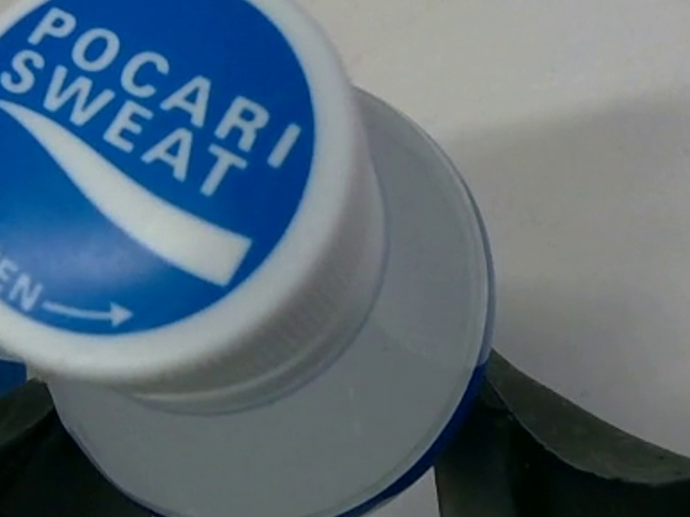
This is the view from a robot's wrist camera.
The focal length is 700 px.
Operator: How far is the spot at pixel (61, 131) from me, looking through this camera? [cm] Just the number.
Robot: 5.9
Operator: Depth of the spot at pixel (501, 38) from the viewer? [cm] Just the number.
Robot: 26.2
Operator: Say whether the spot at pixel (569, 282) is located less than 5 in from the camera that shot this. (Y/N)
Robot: N.
